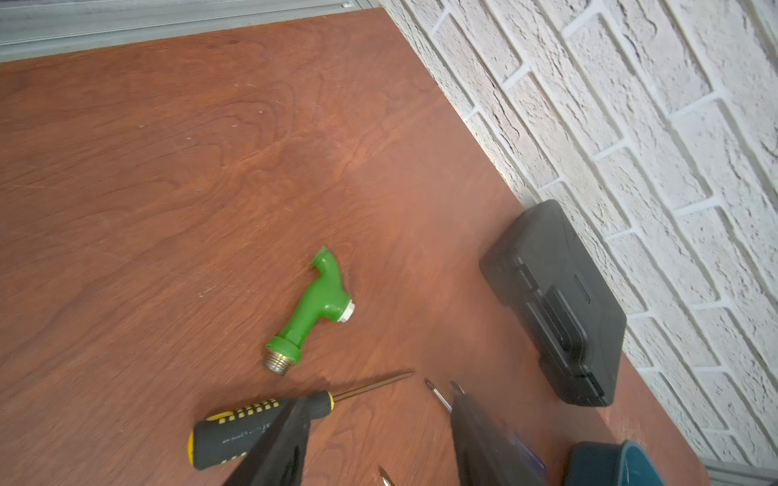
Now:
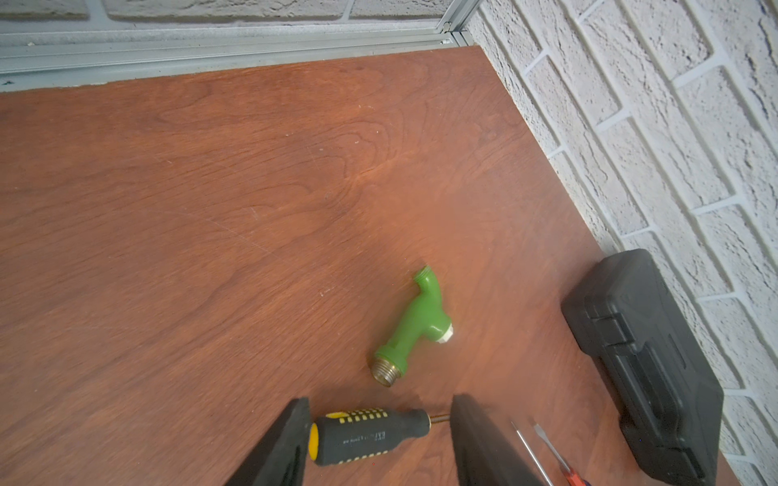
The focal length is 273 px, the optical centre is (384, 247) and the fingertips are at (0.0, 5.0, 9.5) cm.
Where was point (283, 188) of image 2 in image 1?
[140, 187]
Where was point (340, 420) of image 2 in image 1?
[219, 420]
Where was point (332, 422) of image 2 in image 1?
[210, 424]
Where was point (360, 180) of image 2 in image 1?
[242, 166]
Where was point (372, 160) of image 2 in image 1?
[255, 144]
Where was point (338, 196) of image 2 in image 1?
[214, 188]
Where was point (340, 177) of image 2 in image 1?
[216, 166]
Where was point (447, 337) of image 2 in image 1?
[347, 315]
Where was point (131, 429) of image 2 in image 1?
out of view
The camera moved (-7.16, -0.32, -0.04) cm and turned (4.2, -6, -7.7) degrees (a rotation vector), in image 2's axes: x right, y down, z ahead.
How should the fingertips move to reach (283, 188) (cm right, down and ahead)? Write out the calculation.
Match in image 1: (140, 187)
Lens distortion: small
With the camera's turn undone = (140, 187) rotated by (-4.2, 6, 7.7) degrees = (198, 184)
Parallax in x = 198 − 283 = -85 px
Pixels from centre = 198 − 384 = -186 px
Depth = (focal length × move right − pixels from centre × move ahead) ÷ parallax = (273 × (-7.16) − (-186) × (-0.04)) ÷ (-85) = (-1954.68 − 7.44) ÷ (-85) = -1962.12 ÷ (-85) = 23.1 cm
Right of the camera ≈ -8.6 cm
Down from the camera ≈ -4.7 cm
From the fingertips = (right, down, depth) − fingertips = (-8.6, -4.7, 23.1) − (0.0, 5.0, 9.5) = (-8.6, -9.7, 13.6) cm
Between the fingers? no
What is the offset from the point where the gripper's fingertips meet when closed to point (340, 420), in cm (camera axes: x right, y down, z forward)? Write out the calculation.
Match in image 1: (219, 420)
Lens distortion: small
With the camera's turn undone = (219, 420) rotated by (-4.2, 6, 7.7) degrees = (227, 416)
Parallax in x = 227 − 340 = -113 px
Pixels from centre = 227 − 384 = -157 px
Depth = (focal length × move right − pixels from centre × move ahead) ÷ parallax = (273 × (-7.16) − (-157) × (-0.04)) ÷ (-113) = (-1954.68 − 6.28) ÷ (-113) = -1960.96 ÷ (-113) = 17.4 cm
Right of the camera ≈ -2.8 cm
Down from the camera ≈ 10.3 cm
From the fingertips = (right, down, depth) − fingertips = (-2.8, 10.3, 17.4) − (0.0, 5.0, 9.5) = (-2.8, 5.3, 7.9) cm
Between the fingers? no
